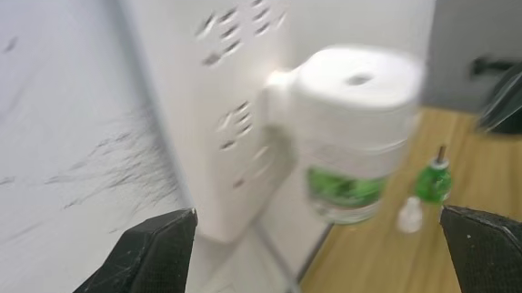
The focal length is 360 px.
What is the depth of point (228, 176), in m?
0.18
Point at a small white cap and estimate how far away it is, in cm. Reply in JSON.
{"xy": [410, 216], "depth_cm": 41.9}
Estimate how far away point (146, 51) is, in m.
0.13
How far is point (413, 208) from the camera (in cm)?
41.7
